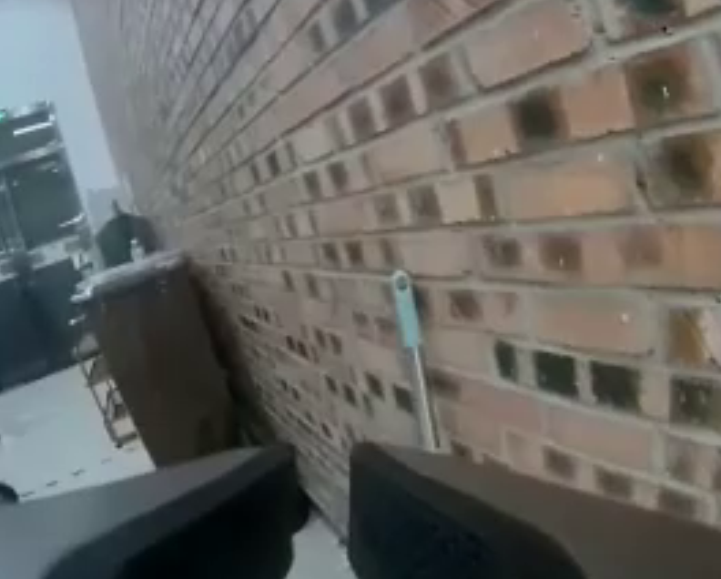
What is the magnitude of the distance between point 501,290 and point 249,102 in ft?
1.907

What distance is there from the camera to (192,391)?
1486mm

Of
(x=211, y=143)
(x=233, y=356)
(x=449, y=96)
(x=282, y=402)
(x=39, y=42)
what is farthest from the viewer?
(x=39, y=42)

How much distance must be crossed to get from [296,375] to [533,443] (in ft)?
2.425

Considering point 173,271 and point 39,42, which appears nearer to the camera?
point 173,271

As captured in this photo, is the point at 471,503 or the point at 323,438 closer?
the point at 471,503

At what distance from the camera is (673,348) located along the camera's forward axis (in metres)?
0.290

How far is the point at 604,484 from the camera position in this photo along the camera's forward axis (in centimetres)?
38.9

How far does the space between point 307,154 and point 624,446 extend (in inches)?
22.05

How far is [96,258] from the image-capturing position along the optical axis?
2509mm

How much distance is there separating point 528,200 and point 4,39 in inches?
233.19

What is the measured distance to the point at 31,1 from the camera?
10.971ft

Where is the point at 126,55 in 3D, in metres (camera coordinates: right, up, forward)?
(-1.092, 1.091, 1.578)

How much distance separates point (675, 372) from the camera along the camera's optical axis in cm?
29.3

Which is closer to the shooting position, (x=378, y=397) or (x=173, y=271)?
(x=378, y=397)

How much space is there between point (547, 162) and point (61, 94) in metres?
5.556

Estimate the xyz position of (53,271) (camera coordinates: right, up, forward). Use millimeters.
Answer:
(-3708, 147, 4236)

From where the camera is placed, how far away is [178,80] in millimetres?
1037

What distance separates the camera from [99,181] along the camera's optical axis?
13.933 ft

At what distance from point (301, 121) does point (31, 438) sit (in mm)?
3710

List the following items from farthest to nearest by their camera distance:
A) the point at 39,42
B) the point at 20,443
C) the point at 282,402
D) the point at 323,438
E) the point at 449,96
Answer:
1. the point at 39,42
2. the point at 20,443
3. the point at 282,402
4. the point at 323,438
5. the point at 449,96

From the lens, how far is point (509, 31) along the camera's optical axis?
29.0 centimetres

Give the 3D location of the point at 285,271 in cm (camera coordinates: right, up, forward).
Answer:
(-16.2, 3.8, 88.0)
